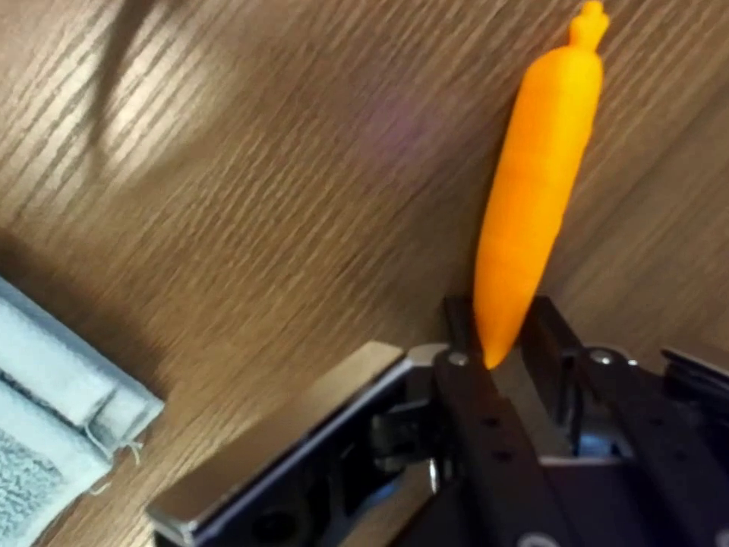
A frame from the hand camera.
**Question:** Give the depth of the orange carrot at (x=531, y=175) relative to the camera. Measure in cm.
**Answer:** 14.8 cm

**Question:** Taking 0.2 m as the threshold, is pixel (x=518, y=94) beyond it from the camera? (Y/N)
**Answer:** N

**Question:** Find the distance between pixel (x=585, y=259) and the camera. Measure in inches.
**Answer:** 7.0 in

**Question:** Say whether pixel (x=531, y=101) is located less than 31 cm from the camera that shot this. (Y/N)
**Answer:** Y

